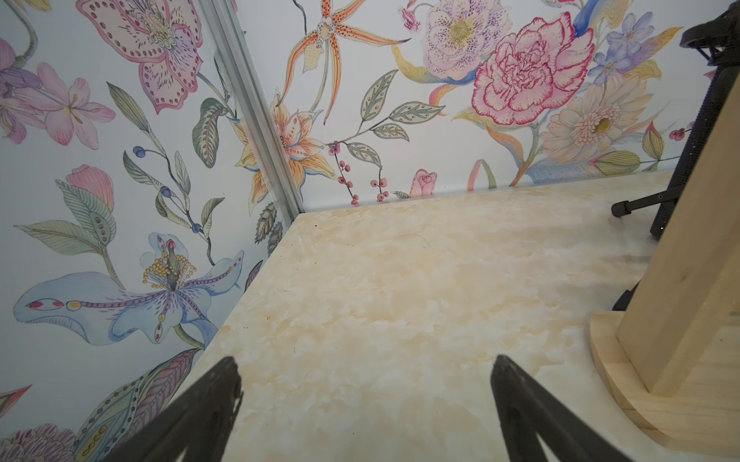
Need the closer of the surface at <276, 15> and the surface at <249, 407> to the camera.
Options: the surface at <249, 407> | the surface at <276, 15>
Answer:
the surface at <249, 407>
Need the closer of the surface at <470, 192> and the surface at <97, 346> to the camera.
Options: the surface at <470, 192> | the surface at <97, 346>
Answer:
the surface at <97, 346>
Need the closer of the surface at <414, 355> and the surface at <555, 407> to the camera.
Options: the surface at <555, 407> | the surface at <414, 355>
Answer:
the surface at <555, 407>
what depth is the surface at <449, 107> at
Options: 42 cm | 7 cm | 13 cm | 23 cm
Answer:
42 cm
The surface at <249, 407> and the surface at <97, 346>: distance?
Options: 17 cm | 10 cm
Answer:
17 cm
